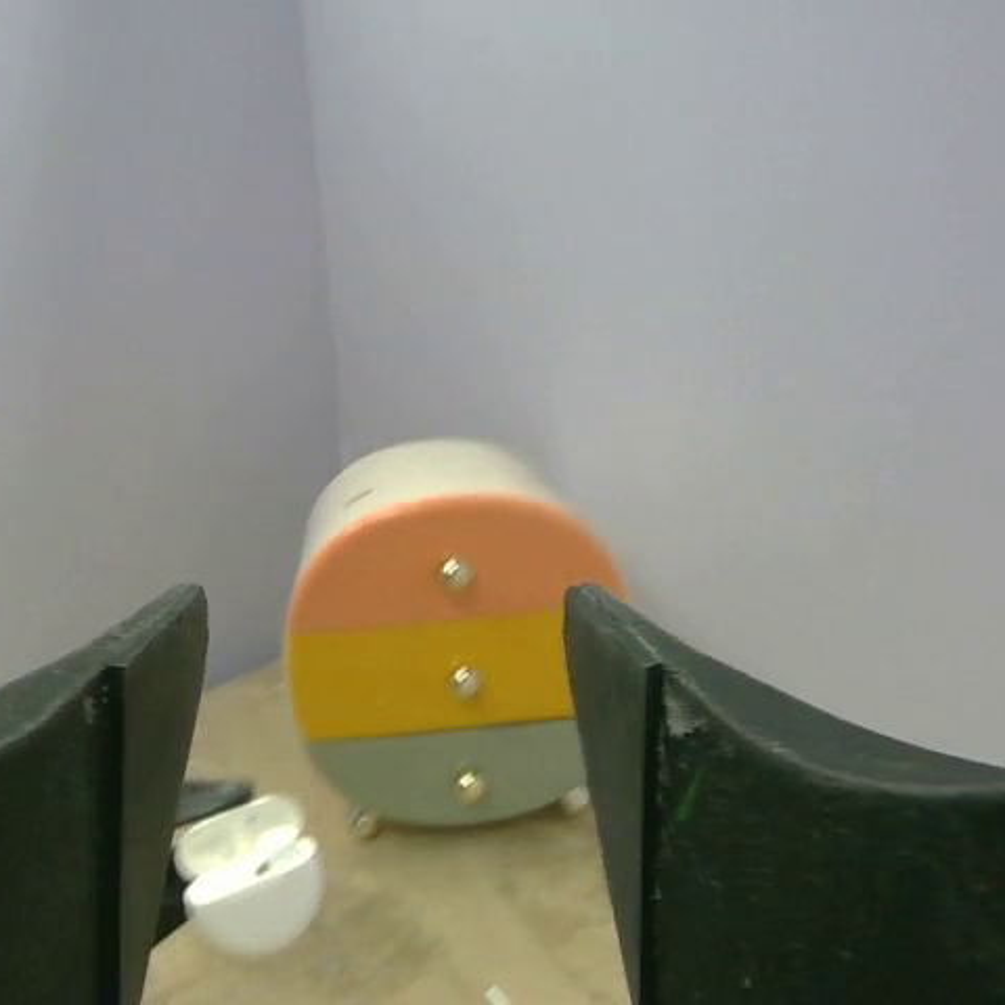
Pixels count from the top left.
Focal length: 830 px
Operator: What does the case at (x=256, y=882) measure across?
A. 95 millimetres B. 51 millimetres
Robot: B
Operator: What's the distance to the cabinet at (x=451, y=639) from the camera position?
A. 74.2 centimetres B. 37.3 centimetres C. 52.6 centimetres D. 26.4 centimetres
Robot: C
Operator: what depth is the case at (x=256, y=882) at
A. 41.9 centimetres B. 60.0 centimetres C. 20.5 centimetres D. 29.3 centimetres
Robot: D
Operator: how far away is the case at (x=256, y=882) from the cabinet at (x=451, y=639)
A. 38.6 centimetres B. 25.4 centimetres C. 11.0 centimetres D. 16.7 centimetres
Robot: B
